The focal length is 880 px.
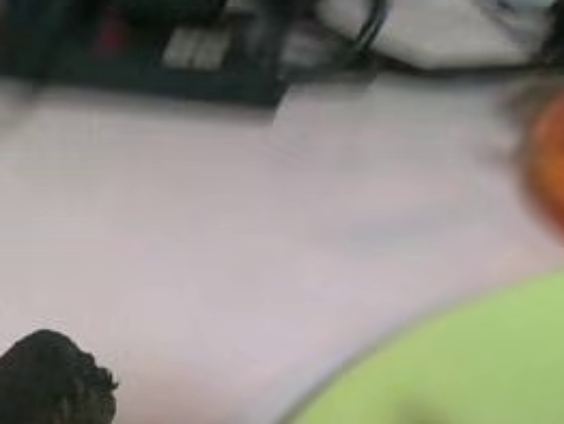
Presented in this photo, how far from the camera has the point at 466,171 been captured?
356 mm

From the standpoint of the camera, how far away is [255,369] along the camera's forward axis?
9.15 inches

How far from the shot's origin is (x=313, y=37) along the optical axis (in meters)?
0.45

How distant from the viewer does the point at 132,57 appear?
37.8cm

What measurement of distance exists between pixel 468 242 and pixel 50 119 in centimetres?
18.2

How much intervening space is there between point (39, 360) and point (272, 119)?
0.30 meters

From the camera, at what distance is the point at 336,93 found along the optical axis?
1.365ft

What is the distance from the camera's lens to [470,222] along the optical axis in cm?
31.8

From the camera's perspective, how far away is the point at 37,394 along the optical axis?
84mm

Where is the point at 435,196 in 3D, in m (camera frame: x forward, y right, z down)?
(0.336, 0.059, -0.005)

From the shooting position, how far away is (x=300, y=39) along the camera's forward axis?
1.463ft

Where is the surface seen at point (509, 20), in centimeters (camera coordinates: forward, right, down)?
(53.1, 13.5, -11.3)

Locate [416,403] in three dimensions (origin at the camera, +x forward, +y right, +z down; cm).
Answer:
(19.0, 3.0, 4.3)

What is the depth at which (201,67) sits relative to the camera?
0.38 meters
